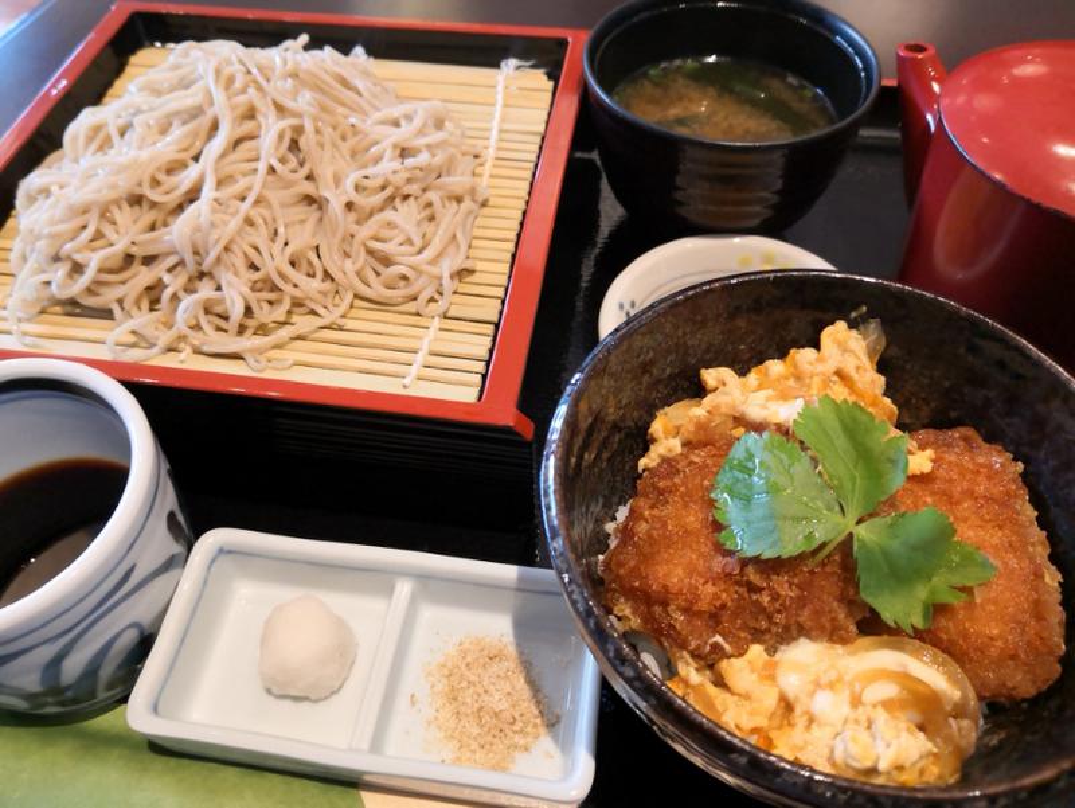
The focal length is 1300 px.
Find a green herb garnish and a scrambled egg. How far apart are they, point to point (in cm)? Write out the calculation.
Green herb garnish: at (837, 510), depth ≈ 33.1 cm
Scrambled egg: at (847, 707), depth ≈ 31.6 cm
Offset in the image plane ≈ 4.7 cm
Depth offset = 33.1 - 31.6 = 1.5 cm
Total distance = √(offset in the image plane² + depth offset²) = √(4.7² + 1.5²) = 4.9 cm
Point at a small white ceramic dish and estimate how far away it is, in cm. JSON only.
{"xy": [694, 270], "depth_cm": 45.6}
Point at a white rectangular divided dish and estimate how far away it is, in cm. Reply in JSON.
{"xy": [382, 675], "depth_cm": 38.3}
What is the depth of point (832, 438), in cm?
33.9
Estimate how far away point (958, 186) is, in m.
0.40
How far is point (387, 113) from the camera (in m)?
0.50
